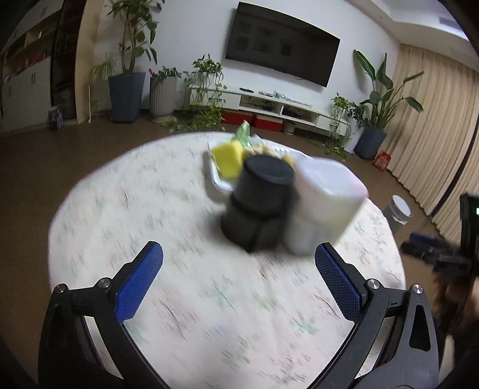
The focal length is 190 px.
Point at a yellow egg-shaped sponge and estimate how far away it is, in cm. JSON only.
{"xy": [228, 154], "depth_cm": 34.1}
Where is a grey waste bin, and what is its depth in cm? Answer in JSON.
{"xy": [393, 214], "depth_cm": 85.6}
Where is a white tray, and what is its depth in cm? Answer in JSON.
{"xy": [281, 149], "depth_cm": 49.2}
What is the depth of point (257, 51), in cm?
162.2
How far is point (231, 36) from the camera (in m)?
1.482
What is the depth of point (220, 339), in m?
0.148
